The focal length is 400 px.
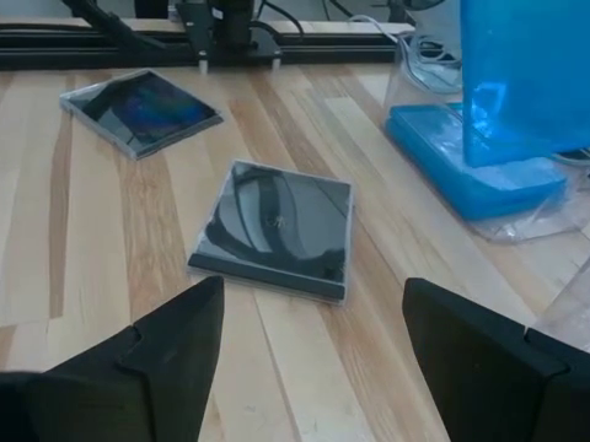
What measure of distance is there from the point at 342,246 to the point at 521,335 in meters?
0.27

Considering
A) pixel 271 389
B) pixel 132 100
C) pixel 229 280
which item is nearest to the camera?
pixel 271 389

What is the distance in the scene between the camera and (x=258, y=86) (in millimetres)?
542

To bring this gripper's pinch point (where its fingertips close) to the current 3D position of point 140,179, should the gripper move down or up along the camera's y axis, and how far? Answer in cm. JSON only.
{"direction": "up", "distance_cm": 5.9}

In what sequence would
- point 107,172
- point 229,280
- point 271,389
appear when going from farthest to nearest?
point 107,172, point 229,280, point 271,389

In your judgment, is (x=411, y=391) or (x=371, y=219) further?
(x=371, y=219)

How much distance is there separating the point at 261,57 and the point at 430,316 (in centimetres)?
54.4

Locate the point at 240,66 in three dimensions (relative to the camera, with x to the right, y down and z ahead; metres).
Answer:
(-0.079, -0.221, 0.571)

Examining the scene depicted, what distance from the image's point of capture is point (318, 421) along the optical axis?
0.24 m

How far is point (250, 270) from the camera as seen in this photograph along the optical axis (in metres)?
0.31

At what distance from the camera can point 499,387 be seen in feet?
0.23

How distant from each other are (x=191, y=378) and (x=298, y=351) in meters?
0.21

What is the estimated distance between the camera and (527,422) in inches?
2.47

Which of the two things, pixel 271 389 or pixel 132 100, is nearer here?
pixel 271 389

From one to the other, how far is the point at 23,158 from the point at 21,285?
15.4cm

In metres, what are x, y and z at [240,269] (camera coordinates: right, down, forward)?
(-0.043, 0.038, 0.310)

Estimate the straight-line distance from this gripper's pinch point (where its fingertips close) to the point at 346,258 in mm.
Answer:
230

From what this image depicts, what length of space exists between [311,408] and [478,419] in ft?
0.63

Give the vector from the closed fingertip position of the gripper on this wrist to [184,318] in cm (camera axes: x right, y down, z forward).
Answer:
(-2.7, -0.1, -3.3)

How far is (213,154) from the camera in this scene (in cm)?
42.0

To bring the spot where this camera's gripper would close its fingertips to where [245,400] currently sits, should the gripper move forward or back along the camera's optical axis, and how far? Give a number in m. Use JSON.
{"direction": "forward", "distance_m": 0.136}

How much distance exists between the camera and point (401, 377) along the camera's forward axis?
27.4 cm

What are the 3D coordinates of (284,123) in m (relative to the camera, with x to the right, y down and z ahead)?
(-0.013, -0.118, 0.485)

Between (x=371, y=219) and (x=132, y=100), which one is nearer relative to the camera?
(x=371, y=219)

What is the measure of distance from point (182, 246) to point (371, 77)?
42.9 centimetres

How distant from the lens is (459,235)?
388mm

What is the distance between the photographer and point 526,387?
0.06 m
